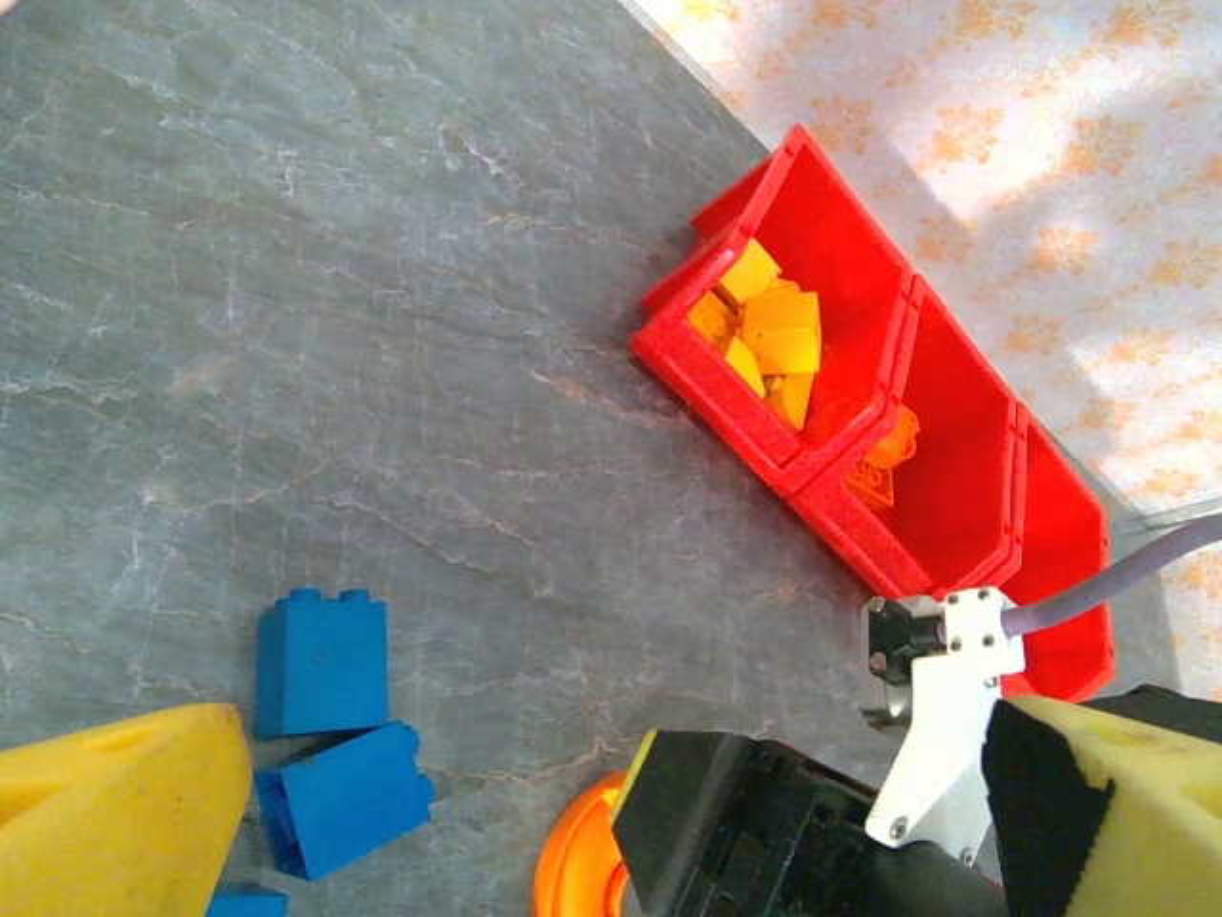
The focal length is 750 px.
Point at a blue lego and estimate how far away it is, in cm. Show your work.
Location: (319, 677)
Opposite edges: (321, 595), (321, 732)
Size in pixels = 732 - 595 = 137 px
Real size ≈ 4.1 cm
Depth = focal length × real size / size in pixels = 750 × 4.1 / 137 = 22.4 cm
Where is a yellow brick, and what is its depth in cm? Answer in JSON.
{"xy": [739, 358], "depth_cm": 40.1}
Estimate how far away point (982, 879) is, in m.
0.20
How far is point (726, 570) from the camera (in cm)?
39.2
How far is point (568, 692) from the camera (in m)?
0.31
